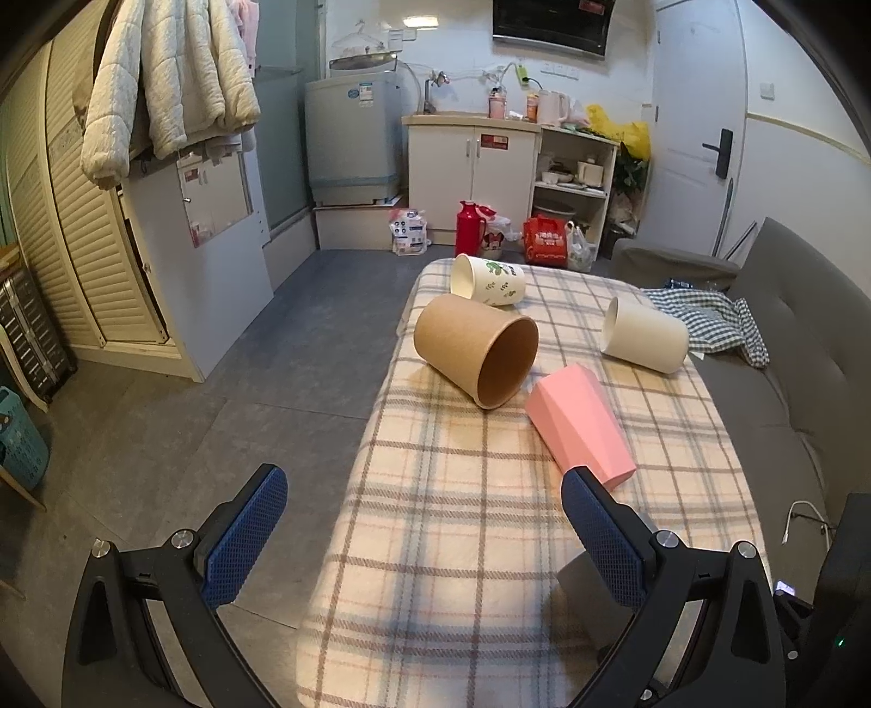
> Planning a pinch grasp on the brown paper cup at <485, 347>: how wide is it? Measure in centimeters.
7.4 centimeters wide.
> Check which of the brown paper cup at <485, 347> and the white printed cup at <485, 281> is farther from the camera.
The white printed cup is more distant.
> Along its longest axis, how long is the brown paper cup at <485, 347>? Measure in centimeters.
Around 11.7 centimeters long.
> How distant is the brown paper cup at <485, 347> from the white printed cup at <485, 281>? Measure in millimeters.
Just about 162 millimeters.
